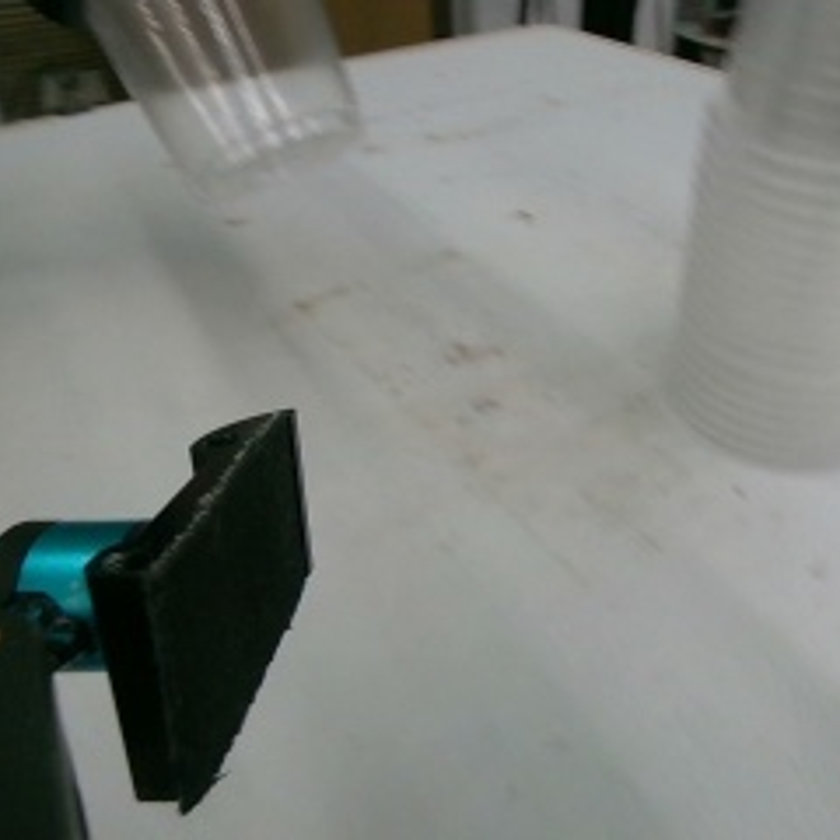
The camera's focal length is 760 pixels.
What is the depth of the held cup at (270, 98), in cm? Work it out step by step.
Physical size ≈ 5.5 cm
Endpoints: (138, 98), (355, 98)
Size in pixels = 355 − 138 = 217 px
Depth = focal length × physical size ÷ size in pixels = 760 × 5.5 ÷ 217 = 19.3 cm
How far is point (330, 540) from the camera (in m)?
0.202
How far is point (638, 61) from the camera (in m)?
0.559
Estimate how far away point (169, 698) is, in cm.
6.5
